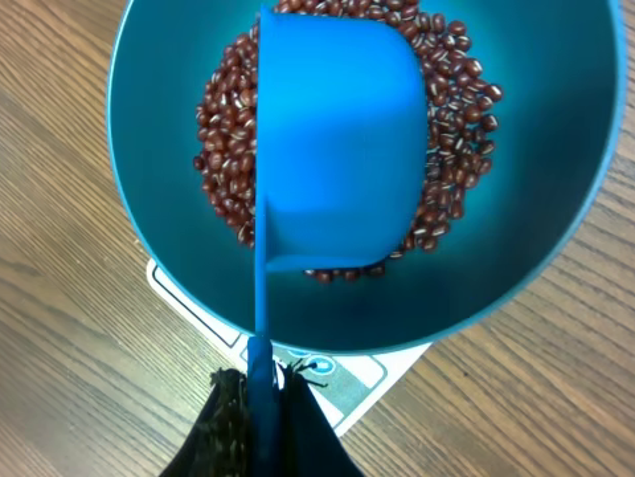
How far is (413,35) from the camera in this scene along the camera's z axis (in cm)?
18.4

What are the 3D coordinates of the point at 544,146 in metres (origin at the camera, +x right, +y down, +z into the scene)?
(0.081, -0.033, 0.161)

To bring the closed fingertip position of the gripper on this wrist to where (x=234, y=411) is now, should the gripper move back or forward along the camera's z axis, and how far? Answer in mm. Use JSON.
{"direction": "back", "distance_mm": 23}

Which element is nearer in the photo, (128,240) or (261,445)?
(261,445)

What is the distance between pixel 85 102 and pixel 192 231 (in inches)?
6.46

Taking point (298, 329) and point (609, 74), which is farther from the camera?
point (298, 329)

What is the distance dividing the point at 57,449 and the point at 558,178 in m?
0.36

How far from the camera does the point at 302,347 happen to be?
0.15 m

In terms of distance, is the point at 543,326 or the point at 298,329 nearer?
the point at 298,329

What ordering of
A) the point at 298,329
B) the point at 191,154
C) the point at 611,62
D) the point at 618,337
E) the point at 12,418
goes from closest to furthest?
the point at 611,62
the point at 298,329
the point at 191,154
the point at 618,337
the point at 12,418

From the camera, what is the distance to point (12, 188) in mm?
290

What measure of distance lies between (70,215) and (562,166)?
28.5 cm

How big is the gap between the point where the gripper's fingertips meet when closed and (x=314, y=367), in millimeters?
148

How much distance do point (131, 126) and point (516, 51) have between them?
0.493 feet

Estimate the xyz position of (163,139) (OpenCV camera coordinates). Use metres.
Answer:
(-0.066, -0.042, 0.177)

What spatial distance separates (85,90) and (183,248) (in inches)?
6.94

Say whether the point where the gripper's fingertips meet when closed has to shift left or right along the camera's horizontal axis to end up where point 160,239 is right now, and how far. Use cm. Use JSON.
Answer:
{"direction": "left", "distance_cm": 5.2}

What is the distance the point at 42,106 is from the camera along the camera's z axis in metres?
0.28

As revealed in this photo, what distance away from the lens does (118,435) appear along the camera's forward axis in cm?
29.1

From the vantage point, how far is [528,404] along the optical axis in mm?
235

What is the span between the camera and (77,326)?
11.39 inches

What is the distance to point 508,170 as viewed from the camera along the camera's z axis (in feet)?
0.58

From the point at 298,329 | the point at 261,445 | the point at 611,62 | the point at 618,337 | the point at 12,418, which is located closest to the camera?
the point at 261,445

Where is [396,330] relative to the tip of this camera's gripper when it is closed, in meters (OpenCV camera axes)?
(0.037, -0.002, 0.063)

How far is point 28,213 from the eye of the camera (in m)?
0.29

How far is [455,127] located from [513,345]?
0.395 ft

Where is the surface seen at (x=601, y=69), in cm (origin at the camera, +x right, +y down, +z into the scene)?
(8.3, -5.0, 13.4)
